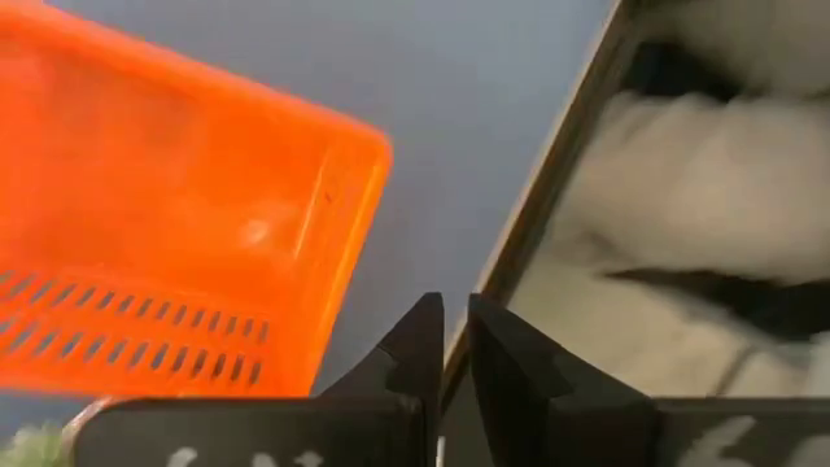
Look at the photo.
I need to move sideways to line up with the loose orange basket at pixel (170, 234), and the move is 12.7 cm left.
